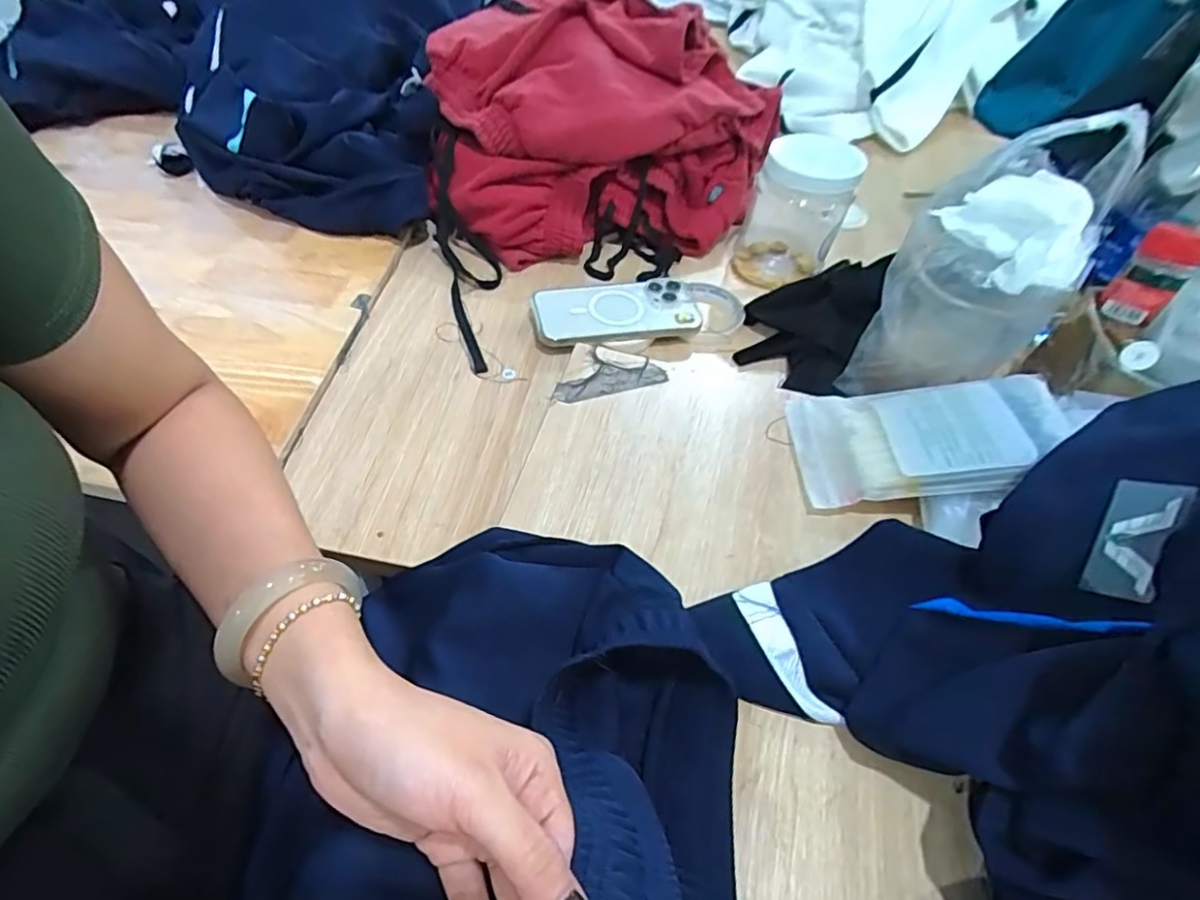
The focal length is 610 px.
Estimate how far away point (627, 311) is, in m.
0.62
